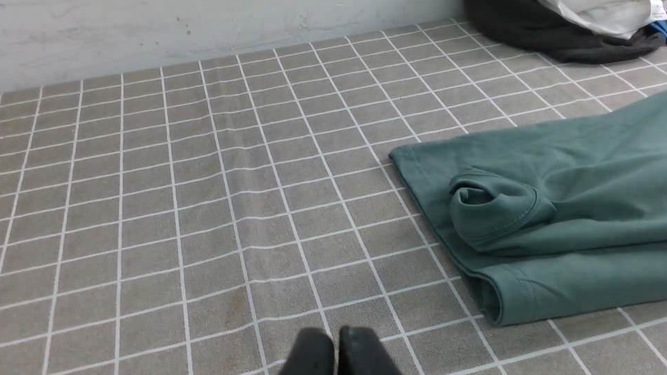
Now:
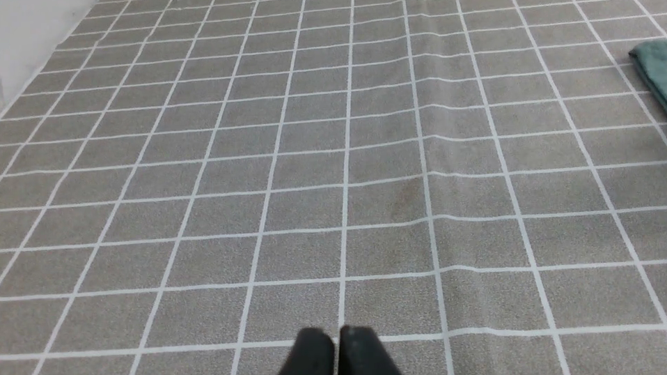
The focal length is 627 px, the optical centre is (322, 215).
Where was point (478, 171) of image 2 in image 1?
[288, 274]
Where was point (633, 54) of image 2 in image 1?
[391, 156]
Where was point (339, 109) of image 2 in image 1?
[169, 229]
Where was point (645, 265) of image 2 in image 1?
[409, 336]
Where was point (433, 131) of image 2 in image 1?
[249, 242]
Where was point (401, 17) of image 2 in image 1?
[211, 133]
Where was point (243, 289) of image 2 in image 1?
out of view
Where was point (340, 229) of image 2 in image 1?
[185, 343]
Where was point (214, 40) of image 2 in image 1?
[41, 169]
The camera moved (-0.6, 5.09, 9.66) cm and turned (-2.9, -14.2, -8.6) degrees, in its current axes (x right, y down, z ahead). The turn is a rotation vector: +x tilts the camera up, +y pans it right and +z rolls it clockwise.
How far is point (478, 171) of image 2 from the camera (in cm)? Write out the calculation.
In image 1: (288, 274)
Lens distortion: small
With the camera's turn undone = (288, 274) rotated by (2.9, 14.2, 8.6) degrees = (438, 249)
Parallax in y = 249 − 171 = 78 px
Pixels from centre = 249 − 215 = 34 px
Depth = (focal length × move down − pixels from centre × move ahead) / parallax = (627 × 5.09 − 34 × 9.66) / 78 = (3191.43 − 328.44) / 78 = 2862.99 / 78 = 36.7 cm
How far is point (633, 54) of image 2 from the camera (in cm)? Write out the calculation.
In image 1: (391, 156)
Lens distortion: small
With the camera's turn undone = (391, 156) rotated by (2.9, 14.2, 8.6) degrees = (568, 143)
Parallax in y = 143 − 54 = 89 px
Pixels from centre = 143 − 215 = -72 px
Depth = (focal length × move down − pixels from centre × move ahead) / parallax = (627 × 5.09 − (-72) × 9.66) / 89 = (3191.43 − (-695.52)) / 89 = 3886.95 / 89 = 43.7 cm
